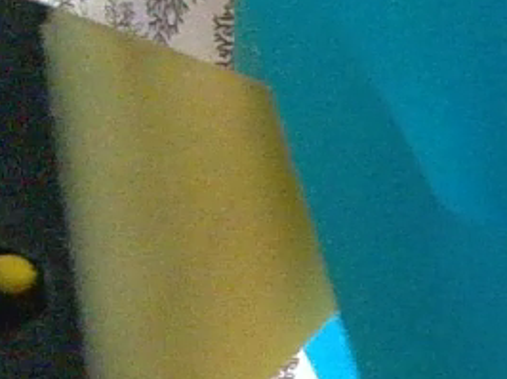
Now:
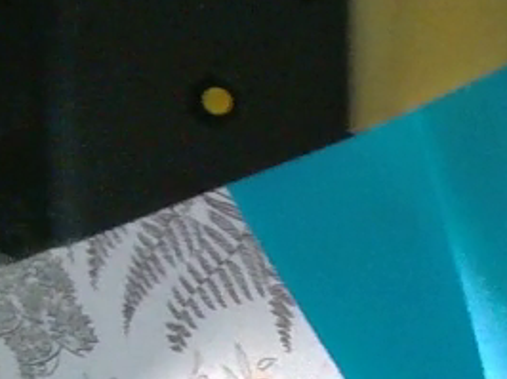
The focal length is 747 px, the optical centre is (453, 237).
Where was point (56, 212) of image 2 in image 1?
moved
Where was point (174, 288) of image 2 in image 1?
out of view
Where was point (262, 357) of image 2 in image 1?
out of view
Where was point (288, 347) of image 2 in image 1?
out of view
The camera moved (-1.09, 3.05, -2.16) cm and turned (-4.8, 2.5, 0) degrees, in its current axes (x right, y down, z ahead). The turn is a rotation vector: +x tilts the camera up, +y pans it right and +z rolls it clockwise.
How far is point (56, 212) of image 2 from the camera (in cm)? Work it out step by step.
Match in image 1: it moved, so can't triangulate
Depth by eye ≈ 8.2 cm
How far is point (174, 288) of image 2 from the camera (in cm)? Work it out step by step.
Match in image 1: out of view, so can't triangulate
Depth by eye ≈ 19.6 cm
